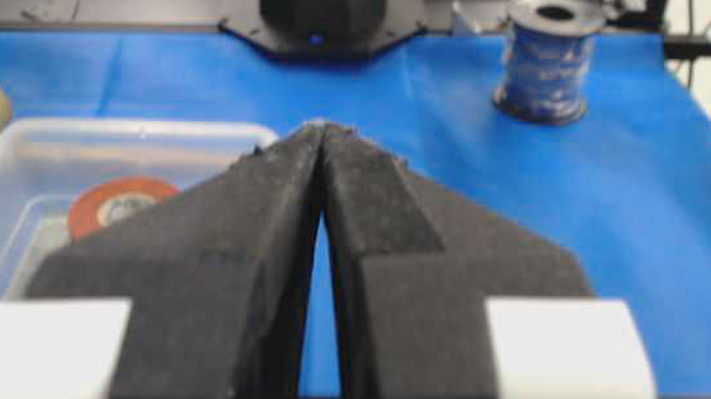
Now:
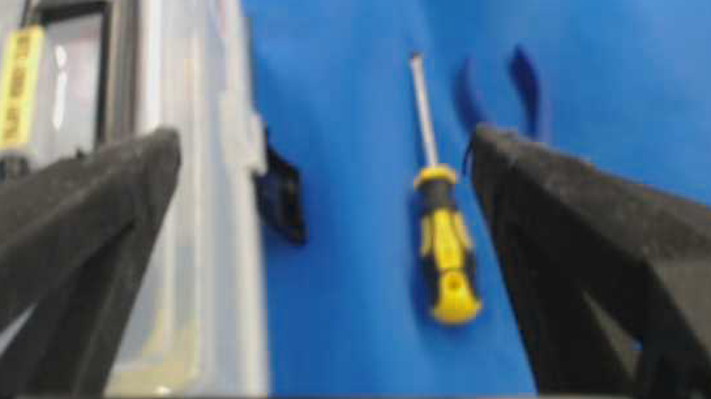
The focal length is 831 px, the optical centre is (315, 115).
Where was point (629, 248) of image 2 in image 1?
on the gripper
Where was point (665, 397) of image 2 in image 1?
on the gripper
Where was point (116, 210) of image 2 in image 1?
on the gripper
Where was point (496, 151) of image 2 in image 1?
on the gripper
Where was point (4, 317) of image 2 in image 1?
on the gripper
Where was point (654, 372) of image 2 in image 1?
on the gripper
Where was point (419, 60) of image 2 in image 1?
hidden
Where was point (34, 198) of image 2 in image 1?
on the gripper
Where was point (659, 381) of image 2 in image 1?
on the gripper
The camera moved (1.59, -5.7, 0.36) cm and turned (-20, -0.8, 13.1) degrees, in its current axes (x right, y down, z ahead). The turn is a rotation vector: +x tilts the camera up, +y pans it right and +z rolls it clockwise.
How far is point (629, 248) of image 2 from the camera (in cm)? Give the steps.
In image 1: it moves with the camera, so can't triangulate
Depth ≈ 9.6 cm
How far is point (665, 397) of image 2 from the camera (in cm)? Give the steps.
In image 1: it moves with the camera, so can't triangulate
Depth ≈ 8.7 cm
